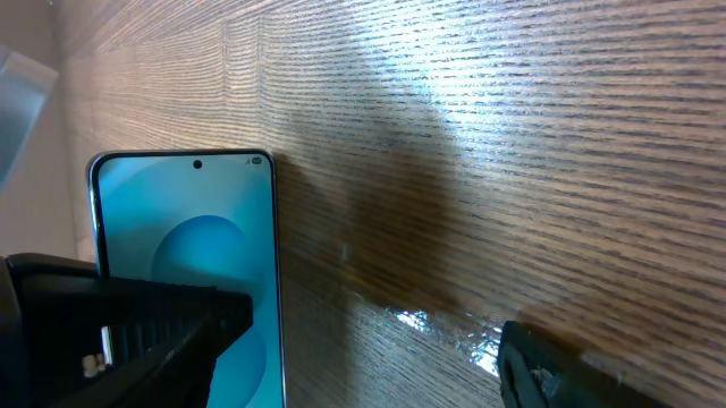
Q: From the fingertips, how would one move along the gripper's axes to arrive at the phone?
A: Left by 6.3 cm / up by 1.4 cm / forward by 4.8 cm.
